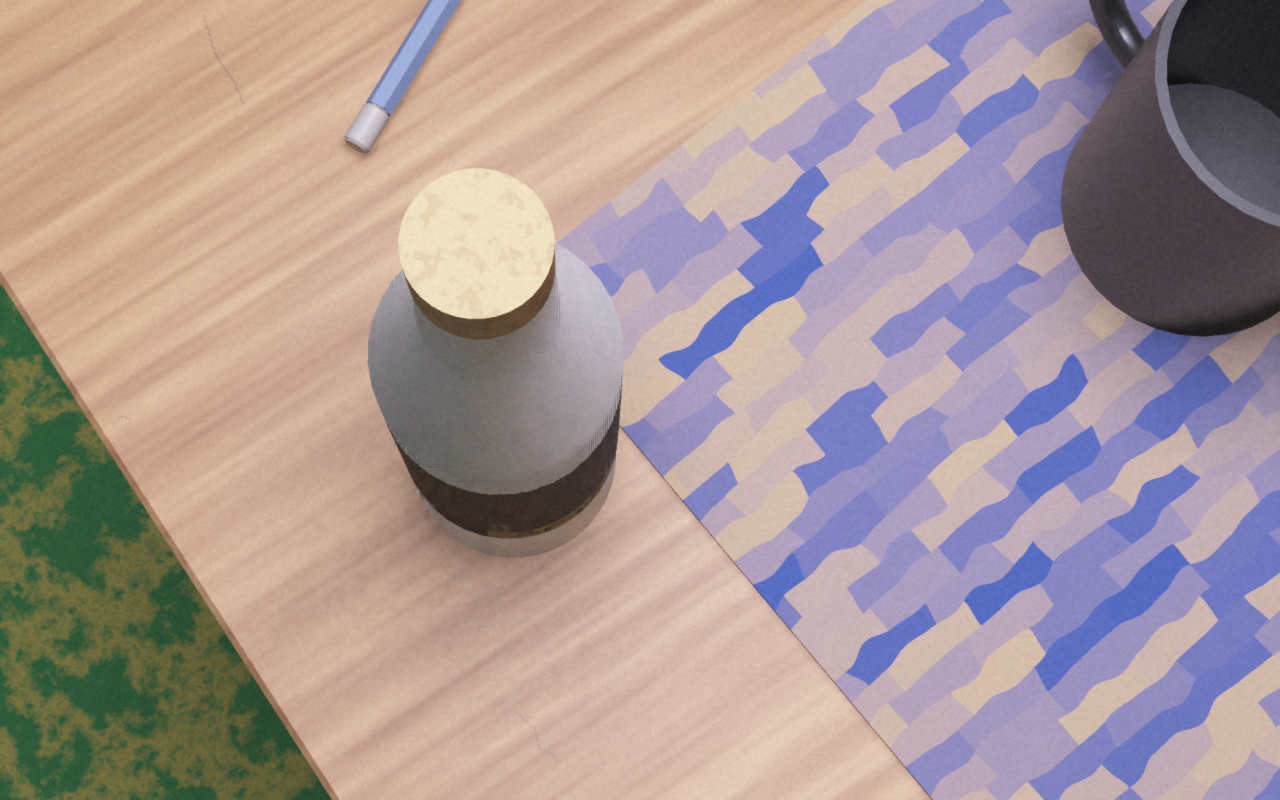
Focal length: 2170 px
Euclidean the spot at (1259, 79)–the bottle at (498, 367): 0.305 m
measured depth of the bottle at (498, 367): 0.455 m
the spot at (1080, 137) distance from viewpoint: 0.654 m
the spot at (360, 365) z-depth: 0.648 m
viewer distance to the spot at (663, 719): 0.629 m
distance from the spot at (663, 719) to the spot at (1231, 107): 0.254 m
